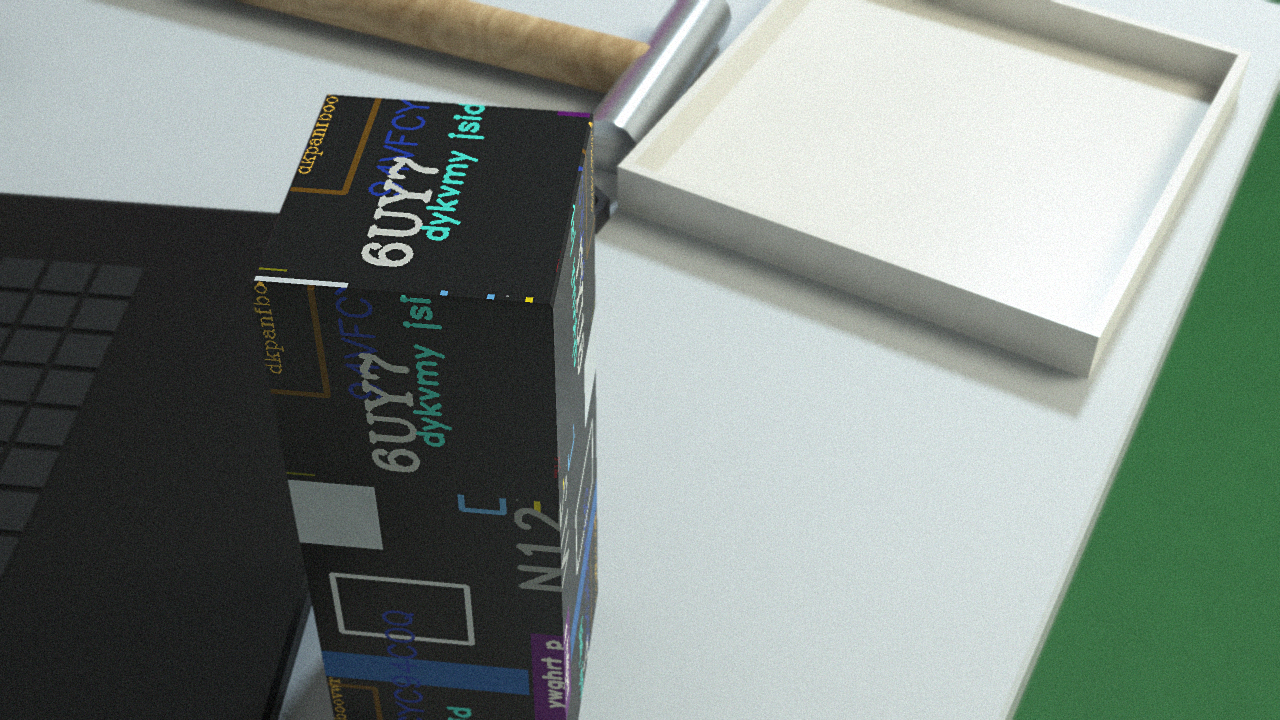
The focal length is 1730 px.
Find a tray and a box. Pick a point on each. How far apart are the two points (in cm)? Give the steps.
Tray: pixel (946, 158), depth: about 72.3 cm
Box: pixel (440, 403), depth: about 40.0 cm
Difference in the image plane: about 19.8 cm
Depth difference = 72.3 - 40.0 = 32.3 cm
Total distance = sqrt(difference in the image plane^2 + depth difference^2) = sqrt(19.8^2 + 32.3^2) = 37.9 cm
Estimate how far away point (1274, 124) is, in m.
2.20
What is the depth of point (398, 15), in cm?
76.5
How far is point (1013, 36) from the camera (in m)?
0.79
